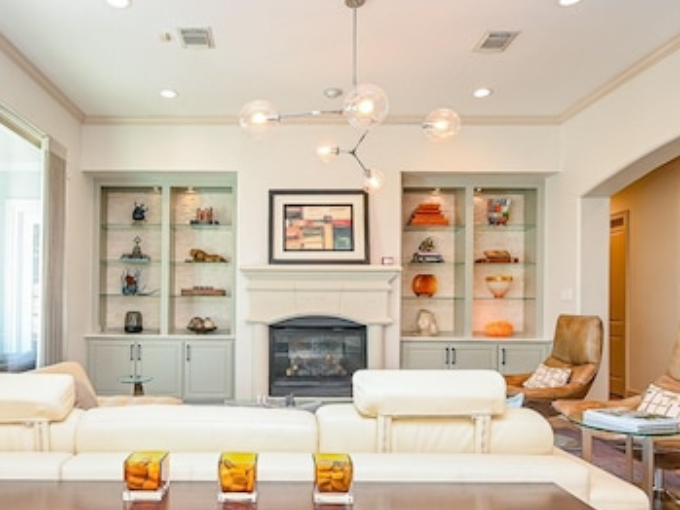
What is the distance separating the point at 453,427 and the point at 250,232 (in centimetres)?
417

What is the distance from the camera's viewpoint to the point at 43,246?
15.3ft

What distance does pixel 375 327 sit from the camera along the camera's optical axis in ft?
18.4

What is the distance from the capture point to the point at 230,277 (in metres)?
6.05

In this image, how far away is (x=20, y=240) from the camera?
14.4ft

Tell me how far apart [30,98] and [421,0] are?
3.16m

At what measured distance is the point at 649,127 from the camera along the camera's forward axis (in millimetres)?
4739

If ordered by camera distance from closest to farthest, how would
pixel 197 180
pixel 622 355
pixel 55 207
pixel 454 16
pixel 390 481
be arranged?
pixel 390 481
pixel 454 16
pixel 55 207
pixel 197 180
pixel 622 355

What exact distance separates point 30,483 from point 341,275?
14.3ft

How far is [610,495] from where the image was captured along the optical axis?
5.86 feet

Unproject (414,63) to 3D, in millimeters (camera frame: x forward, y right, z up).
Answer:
(4563, 541, 1478)

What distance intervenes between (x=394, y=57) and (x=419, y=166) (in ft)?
5.43

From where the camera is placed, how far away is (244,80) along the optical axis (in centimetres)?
478

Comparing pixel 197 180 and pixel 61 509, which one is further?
pixel 197 180

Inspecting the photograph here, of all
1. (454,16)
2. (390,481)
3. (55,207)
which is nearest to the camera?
(390,481)

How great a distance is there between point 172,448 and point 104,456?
21 centimetres

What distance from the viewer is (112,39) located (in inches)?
157

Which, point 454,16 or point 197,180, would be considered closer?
point 454,16

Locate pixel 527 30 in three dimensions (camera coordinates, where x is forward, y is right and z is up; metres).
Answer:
(4.15, 1.25, 1.53)

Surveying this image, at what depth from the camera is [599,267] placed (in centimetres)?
581

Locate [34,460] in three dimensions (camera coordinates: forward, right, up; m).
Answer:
(1.54, -0.95, -0.64)

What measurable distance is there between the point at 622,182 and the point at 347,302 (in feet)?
8.96

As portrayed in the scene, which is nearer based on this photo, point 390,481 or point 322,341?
point 390,481
